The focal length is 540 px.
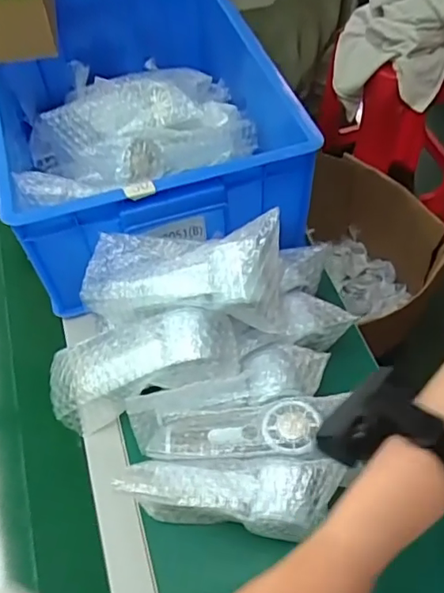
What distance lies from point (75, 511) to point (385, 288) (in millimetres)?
1002

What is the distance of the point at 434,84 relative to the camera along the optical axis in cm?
133.3

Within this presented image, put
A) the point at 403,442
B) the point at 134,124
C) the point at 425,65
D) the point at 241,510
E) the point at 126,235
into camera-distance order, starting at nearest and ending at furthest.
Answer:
the point at 403,442
the point at 241,510
the point at 126,235
the point at 134,124
the point at 425,65

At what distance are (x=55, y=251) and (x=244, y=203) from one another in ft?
0.72

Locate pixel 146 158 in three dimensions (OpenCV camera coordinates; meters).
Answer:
(-0.089, -0.156, 0.671)

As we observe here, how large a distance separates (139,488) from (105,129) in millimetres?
500

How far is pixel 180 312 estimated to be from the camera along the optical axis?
0.53 m

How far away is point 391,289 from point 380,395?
1.17 m

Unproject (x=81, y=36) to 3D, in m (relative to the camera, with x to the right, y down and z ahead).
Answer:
(-0.212, -0.381, 0.897)

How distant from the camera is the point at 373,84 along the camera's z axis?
133.7 cm

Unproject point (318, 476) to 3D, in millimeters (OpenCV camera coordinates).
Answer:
(86, 160, 459)

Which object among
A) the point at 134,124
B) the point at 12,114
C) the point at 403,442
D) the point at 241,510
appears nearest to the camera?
the point at 403,442

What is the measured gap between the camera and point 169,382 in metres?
0.53

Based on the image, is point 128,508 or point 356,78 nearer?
point 128,508

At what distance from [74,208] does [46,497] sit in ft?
1.50

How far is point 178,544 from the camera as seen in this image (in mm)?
483

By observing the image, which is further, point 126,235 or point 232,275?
point 126,235

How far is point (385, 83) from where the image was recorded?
134.1 cm

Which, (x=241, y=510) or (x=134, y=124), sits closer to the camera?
(x=241, y=510)

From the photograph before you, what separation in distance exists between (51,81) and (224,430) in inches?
26.36

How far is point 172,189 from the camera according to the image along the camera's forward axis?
0.58 meters

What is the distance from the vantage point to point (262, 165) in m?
0.60

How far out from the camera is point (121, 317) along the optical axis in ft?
1.93
